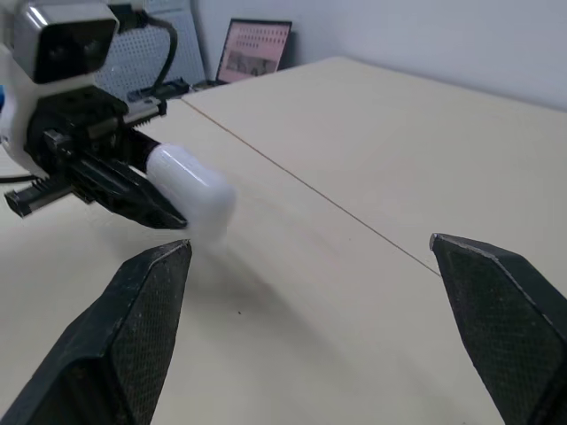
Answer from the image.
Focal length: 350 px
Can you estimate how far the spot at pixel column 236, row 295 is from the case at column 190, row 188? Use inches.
4.7 in
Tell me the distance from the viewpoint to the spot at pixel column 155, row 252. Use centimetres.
8.5 cm
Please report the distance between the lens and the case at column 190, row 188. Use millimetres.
160 mm
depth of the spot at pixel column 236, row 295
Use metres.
0.255 m
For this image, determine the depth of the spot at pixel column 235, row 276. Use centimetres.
27.0 cm
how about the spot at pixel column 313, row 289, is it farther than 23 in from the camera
No
